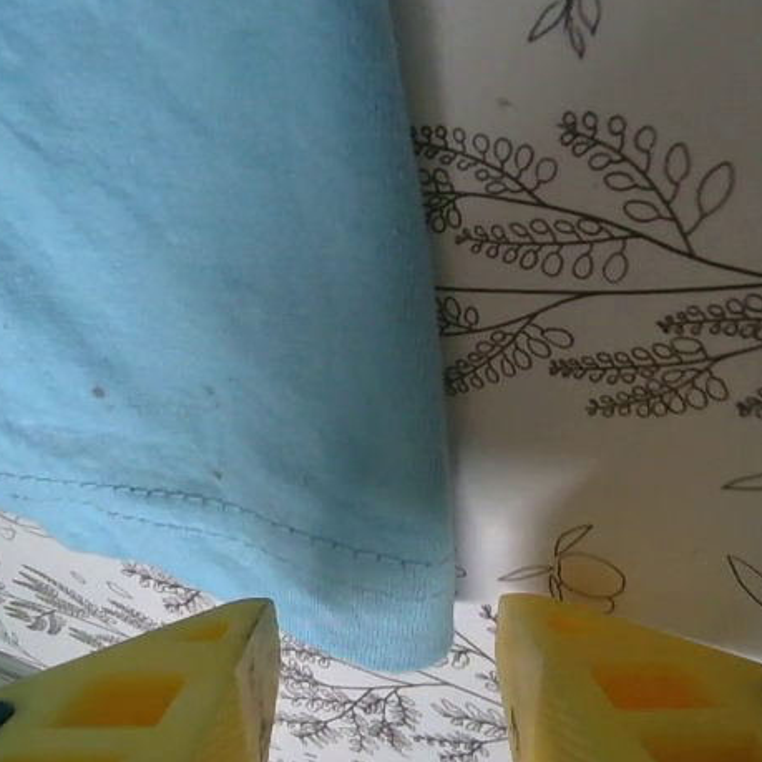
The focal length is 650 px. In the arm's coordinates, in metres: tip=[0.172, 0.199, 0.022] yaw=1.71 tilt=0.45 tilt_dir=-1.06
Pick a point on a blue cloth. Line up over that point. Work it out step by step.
Blue cloth: pixel (140, 307)
Spot straight below the gripper: (406, 587)
Offset right in the picture ≈ -0.042 m
Offset up in the picture ≈ 0.038 m
Picture right, in the arm's axes = (cos(yaw), sin(yaw)) = (cos(1.71), sin(1.71)) = (-0.139, 0.990)
Picture up, in the arm's axes = (-sin(yaw), cos(yaw)) = (-0.990, -0.139)
Move = offset right × picture right + offset up × picture up = -0.042 × (-0.139, 0.990) + 0.038 × (-0.990, -0.139) = (-0.032, -0.047) m
Target = tip + move = (0.172, 0.199) + (-0.032, -0.047) = (0.140, 0.152) m
Distance to move = √((-0.032)² + (-0.047)²) = 0.057 m
Already lined up (within 0.02 m)? 0.057 ≥ 0.02, so no
